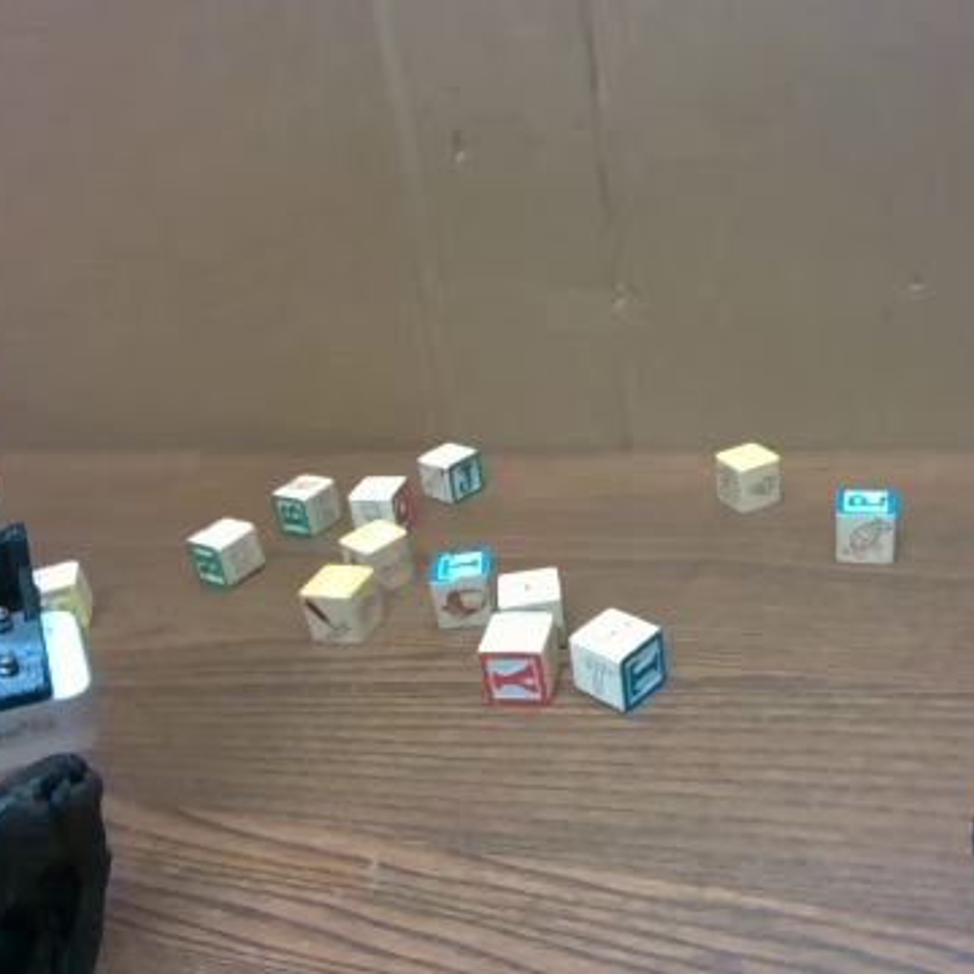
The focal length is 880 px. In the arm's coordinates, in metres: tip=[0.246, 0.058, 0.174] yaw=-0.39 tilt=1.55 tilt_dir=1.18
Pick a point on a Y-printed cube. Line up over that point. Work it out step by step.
Y-printed cube: pixel (618, 639)
Going straight down, the gripper lands: below the picture
Error right in the picture ≈ 0.005 m
Error up in the picture ≈ 0.249 m
Picture right, in the arm's axes = (cos(yaw), sin(yaw)) = (cos(-0.39), sin(-0.39)) = (0.925, -0.380)
Picture up, in the arm's axes = (-sin(yaw), cos(yaw)) = (0.380, 0.925)
Move = error right * picture right + error up * picture up = 0.005 * (0.925, -0.380) + 0.249 * (0.380, 0.925) = (0.099, 0.228) m
Goal = tip + move = (0.246, 0.058) + (0.099, 0.228) = (0.345, 0.286) m
Length of the move = sqrt(0.099^2 + 0.228^2) = 0.249 m
Lined up to begin with (within 0.02 m)? 0.249 >= 0.02, so no
